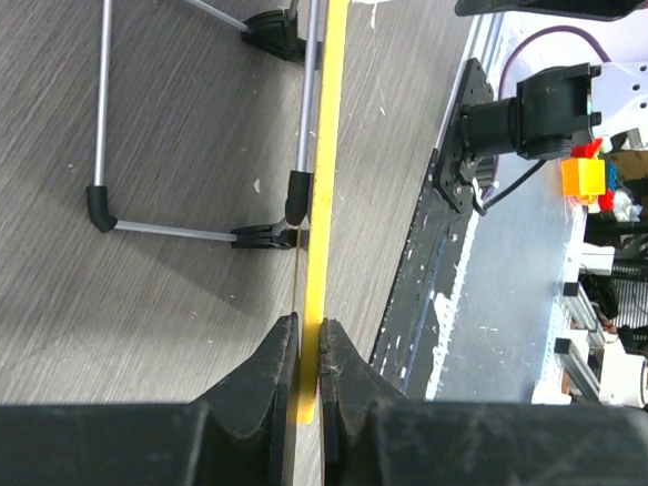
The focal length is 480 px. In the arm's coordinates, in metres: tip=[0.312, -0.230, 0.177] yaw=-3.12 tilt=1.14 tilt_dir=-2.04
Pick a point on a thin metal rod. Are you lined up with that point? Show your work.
Thin metal rod: pixel (235, 22)
Going straight down, the gripper lands at: (93, 312)
Offset right in the picture ≈ 0.090 m
Offset up in the picture ≈ 0.201 m
Picture right, in the arm's axes = (cos(yaw), sin(yaw)) = (cos(-3.12), sin(-3.12)) = (-1.000, -0.022)
Picture up, in the arm's axes = (-sin(yaw), cos(yaw)) = (0.022, -1.000)
Move = offset right × picture right + offset up × picture up = 0.090 × (-1.000, -0.022) + 0.201 × (0.022, -1.000) = (-0.086, -0.203) m
New position = tip + move = (0.312, -0.230) + (-0.086, -0.203) = (0.226, -0.433) m
Distance to move = √((-0.086)² + (-0.203)²) = 0.220 m
Lined up (within 0.02 m)? 0.220 ≥ 0.02, so no
